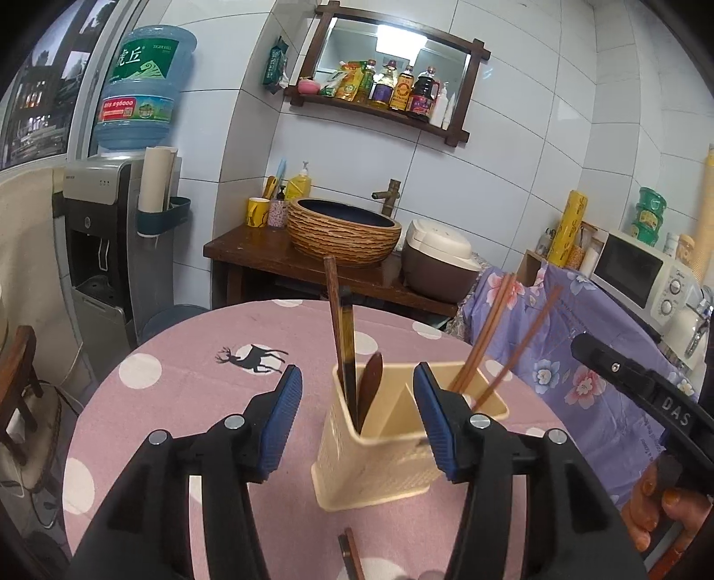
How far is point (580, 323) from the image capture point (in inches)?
29.06

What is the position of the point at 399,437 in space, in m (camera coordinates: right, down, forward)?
(0.026, 0.084, 0.152)

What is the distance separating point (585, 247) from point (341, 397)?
4.140 ft

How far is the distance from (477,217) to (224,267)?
106.0 centimetres

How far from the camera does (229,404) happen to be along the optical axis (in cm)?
29.8

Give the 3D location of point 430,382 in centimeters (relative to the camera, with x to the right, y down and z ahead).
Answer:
(2.7, 3.1, 9.8)

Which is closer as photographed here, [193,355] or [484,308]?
[193,355]

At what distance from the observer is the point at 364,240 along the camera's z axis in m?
0.751

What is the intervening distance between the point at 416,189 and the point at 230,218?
746 mm

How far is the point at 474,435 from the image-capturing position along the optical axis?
6.9cm

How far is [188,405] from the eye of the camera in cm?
27.3

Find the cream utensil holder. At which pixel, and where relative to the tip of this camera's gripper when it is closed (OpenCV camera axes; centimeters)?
[379, 464], offset (1.6, 8.2, 3.8)

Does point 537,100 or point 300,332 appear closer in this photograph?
point 300,332

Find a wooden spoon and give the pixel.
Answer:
[370, 379]

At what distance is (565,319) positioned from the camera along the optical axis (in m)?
0.819

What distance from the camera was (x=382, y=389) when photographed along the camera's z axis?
0.724 ft

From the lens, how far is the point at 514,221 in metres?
1.106

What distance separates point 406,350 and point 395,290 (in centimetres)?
27.5

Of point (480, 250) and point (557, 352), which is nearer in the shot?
point (557, 352)
